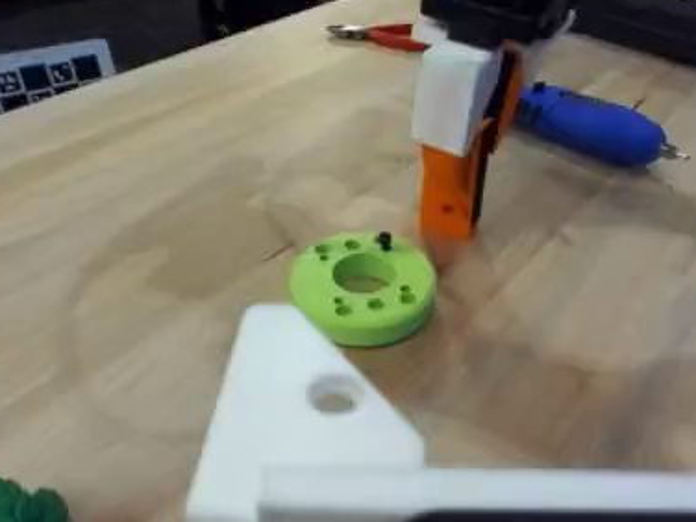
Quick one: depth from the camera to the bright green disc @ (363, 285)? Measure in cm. 42.5 cm
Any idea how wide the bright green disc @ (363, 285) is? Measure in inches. 3.4 in
